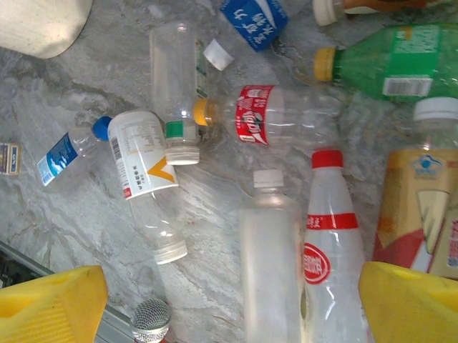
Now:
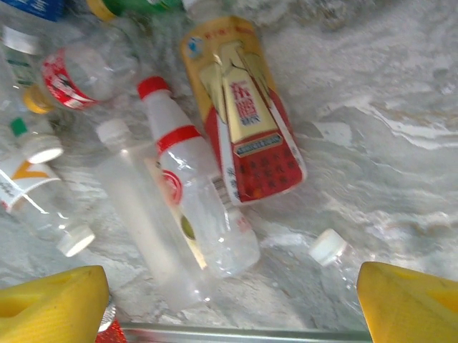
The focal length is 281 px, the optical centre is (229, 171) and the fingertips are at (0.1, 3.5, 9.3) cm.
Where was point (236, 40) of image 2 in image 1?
out of view
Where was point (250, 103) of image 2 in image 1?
out of view
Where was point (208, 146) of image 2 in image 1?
[361, 244]
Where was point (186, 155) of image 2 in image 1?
[346, 245]
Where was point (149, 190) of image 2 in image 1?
[289, 256]
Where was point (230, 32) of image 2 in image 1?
out of view
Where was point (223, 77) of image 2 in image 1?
[449, 210]
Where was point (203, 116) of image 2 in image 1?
[403, 232]
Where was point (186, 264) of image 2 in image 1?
[288, 338]
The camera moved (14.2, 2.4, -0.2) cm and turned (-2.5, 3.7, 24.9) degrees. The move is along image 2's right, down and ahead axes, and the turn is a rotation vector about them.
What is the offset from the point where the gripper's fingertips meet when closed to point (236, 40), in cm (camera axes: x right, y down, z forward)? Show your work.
In image 1: out of view, so can't triangulate
Estimated depth ≈ 21.1 cm
Right of the camera ≈ 0.5 cm
Down from the camera ≈ -10.0 cm
Offset = (right, down, depth) − fingertips = (0.5, -10.0, 21.1) − (0.1, 3.5, 9.3) = (0.4, -13.5, 11.8) cm
Between the fingers? no
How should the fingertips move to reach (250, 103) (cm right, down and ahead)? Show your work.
In image 1: out of view, so can't triangulate
Estimated depth ≈ 20.8 cm
Right of the camera = (x − centre x) × depth ÷ focal length = (250 − 229) × 20.8 ÷ 281 = 1.6 cm
Down from the camera = (y − centre y) × depth ÷ focal length = (103 − 171) × 20.8 ÷ 281 = -5.0 cm
Offset = (right, down, depth) − fingertips = (1.6, -5.0, 20.8) − (0.1, 3.5, 9.3) = (1.5, -8.5, 11.5) cm
Between the fingers? no
